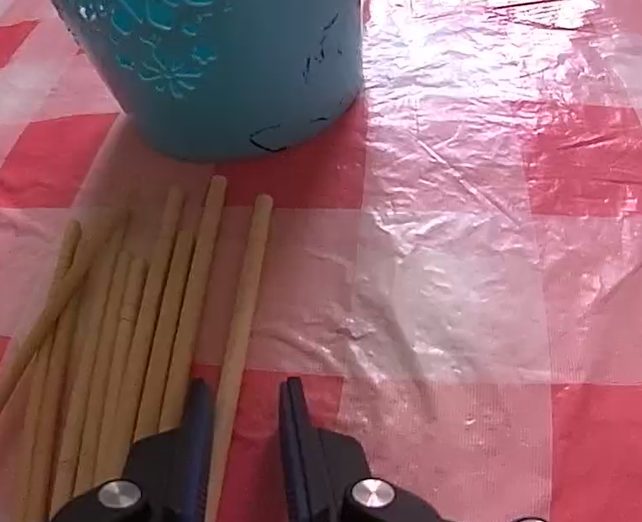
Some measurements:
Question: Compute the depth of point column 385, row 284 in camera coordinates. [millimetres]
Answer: 147 millimetres.

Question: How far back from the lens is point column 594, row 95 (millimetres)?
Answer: 183 millimetres.

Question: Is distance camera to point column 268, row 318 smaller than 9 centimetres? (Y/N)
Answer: N.

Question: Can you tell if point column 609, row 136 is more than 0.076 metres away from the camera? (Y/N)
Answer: Y.

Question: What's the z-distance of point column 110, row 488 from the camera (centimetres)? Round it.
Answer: 7 centimetres.

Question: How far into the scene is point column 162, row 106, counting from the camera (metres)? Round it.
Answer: 0.16 metres.

